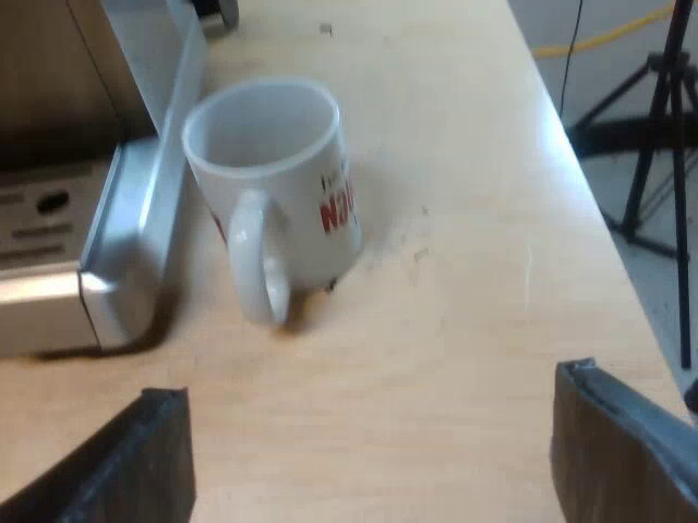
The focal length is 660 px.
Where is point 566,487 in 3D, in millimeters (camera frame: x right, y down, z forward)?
(33, 34, 107)

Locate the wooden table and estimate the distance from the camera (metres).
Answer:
(458, 327), 0.362 metres

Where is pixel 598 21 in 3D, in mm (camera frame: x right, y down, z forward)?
(410, -434, 1154)

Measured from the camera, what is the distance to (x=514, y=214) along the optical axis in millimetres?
414

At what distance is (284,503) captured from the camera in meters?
0.307

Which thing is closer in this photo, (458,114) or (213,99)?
(213,99)

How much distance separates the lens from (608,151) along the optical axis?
1.534 metres

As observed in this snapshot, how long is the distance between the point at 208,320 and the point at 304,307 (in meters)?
0.056

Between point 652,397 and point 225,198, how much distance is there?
22.9cm

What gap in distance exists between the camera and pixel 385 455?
317mm

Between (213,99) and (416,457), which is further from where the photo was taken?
(213,99)

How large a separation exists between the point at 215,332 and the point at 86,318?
68 millimetres

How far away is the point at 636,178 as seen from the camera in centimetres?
132.6

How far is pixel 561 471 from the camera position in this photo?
109 millimetres

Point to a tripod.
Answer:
(639, 174)

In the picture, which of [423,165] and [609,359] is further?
[423,165]

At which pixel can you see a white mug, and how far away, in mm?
(278, 191), 327 mm

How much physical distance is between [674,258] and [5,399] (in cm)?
128.1

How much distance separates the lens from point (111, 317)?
1.146ft

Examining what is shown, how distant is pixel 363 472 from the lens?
312 millimetres
